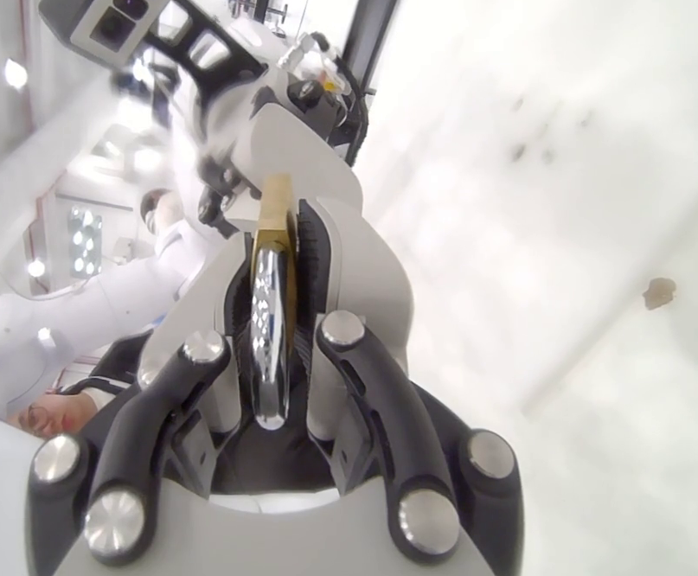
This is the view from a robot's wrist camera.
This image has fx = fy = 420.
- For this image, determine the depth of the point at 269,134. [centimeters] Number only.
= 15.4
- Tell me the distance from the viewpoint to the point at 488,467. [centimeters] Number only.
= 7.7
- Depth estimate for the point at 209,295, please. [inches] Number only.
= 3.8
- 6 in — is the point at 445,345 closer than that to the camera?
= No.
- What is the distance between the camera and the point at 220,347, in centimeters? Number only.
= 8.1
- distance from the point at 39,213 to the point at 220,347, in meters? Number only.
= 5.835
